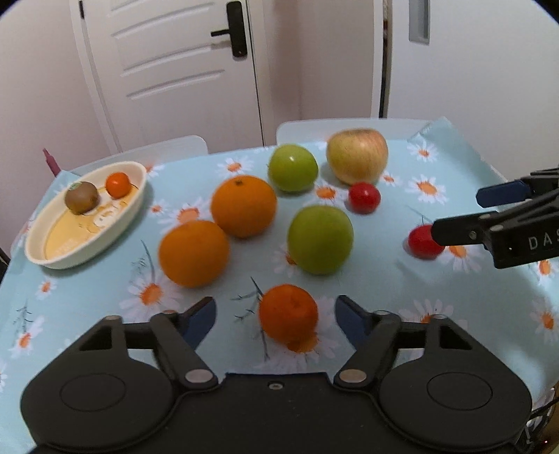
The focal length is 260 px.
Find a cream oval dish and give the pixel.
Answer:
[38,251]

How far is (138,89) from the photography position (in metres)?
0.959

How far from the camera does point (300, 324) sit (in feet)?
0.505

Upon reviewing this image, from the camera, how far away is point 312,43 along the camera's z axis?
665mm

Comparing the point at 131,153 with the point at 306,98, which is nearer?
the point at 131,153

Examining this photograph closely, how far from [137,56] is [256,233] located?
1206 millimetres

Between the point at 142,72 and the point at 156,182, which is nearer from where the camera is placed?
the point at 156,182

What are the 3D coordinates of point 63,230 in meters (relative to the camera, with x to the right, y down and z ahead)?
(-0.301, -0.016, 0.277)

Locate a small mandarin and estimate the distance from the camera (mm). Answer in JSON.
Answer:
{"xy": [118, 185], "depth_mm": 298}

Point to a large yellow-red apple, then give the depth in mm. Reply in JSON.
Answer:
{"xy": [357, 155], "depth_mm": 253}

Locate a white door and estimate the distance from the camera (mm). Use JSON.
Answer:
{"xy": [168, 70], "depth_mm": 925}

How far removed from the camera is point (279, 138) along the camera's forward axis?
0.365 metres

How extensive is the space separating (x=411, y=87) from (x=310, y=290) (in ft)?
1.409

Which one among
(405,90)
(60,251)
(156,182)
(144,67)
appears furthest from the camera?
(144,67)

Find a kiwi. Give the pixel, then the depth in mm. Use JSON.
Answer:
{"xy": [81, 196], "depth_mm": 283}

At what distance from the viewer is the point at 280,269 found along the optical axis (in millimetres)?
217

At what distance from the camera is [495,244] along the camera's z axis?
95 mm

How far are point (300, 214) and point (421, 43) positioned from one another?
16.70 inches

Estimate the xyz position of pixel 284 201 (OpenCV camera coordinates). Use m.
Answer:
(0.009, -0.044, 0.281)

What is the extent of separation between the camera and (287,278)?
0.209 m

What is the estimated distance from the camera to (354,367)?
64mm
